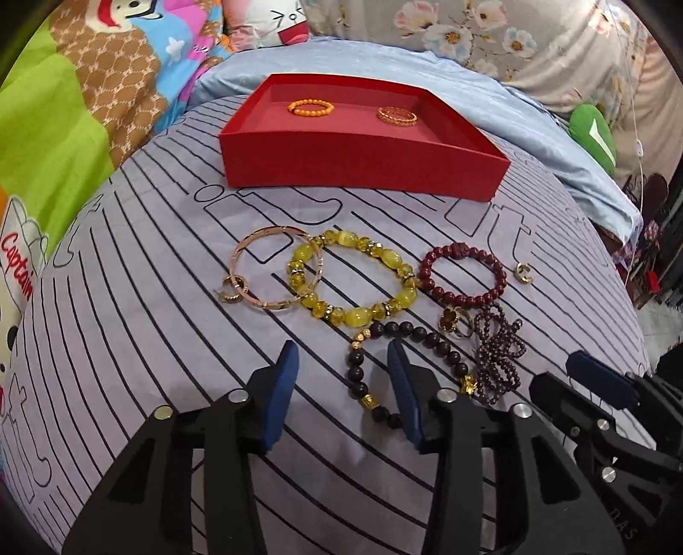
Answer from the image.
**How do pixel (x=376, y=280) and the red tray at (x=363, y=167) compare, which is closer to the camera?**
Pixel (x=376, y=280)

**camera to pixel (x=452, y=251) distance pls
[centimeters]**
17 cm

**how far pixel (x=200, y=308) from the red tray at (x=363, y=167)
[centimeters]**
15 cm

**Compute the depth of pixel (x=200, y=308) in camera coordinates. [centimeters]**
13 cm

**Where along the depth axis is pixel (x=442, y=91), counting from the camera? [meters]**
0.40 m

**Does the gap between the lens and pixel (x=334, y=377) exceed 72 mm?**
Yes

